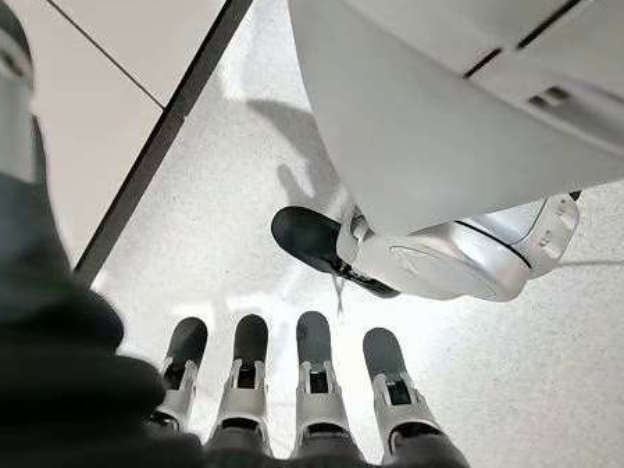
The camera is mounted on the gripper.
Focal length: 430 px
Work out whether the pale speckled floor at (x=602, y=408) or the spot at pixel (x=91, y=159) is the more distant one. The pale speckled floor at (x=602, y=408)
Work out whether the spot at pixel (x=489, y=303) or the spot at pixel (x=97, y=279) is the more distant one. The spot at pixel (x=489, y=303)
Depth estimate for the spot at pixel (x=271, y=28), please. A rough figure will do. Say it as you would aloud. Fifty-nine centimetres
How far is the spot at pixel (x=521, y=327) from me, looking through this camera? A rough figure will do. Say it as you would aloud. Sixty-five centimetres
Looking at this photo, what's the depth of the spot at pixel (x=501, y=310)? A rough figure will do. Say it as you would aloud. Sixty-five centimetres
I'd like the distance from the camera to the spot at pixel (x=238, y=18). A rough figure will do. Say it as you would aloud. Fifty-eight centimetres
